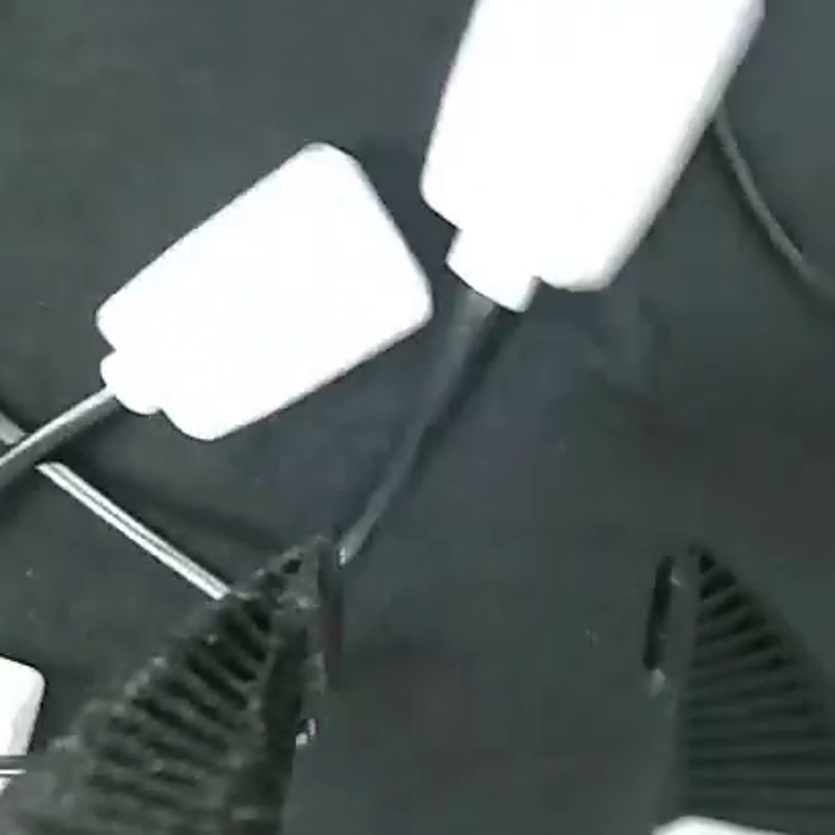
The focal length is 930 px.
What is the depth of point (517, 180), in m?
0.145
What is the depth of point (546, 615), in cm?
20.1
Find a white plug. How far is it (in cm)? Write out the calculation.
Location: (595, 70)
Edge pixels: (459, 50), (681, 167)
Span in pixels = sqrt((681 - 459)^2 + (167 - 50)^2) = 251 px
Actual span ≈ 3.9 cm
Depth = focal length * actual span / span in pixels = 930 * 3.9 / 251 = 14.5 cm
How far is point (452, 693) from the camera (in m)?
0.210
